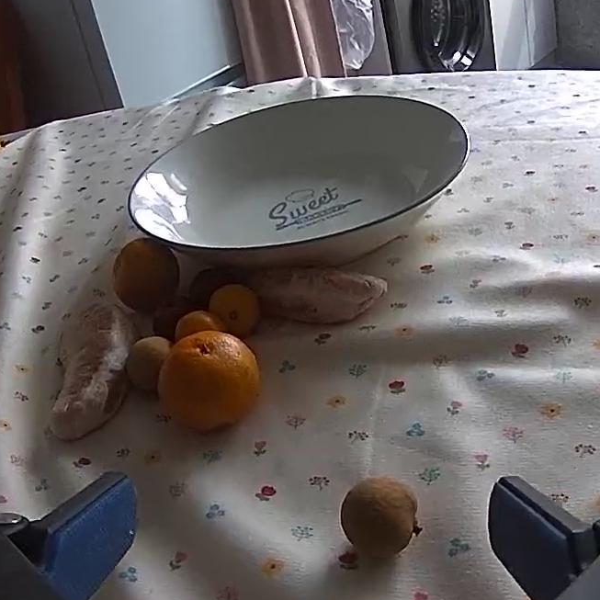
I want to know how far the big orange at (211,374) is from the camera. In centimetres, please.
27.3 centimetres
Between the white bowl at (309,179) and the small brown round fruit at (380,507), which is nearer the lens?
The small brown round fruit
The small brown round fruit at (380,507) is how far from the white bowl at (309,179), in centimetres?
28.4 centimetres
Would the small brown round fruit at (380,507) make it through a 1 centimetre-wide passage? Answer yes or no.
No
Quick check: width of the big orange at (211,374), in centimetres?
4.3 centimetres
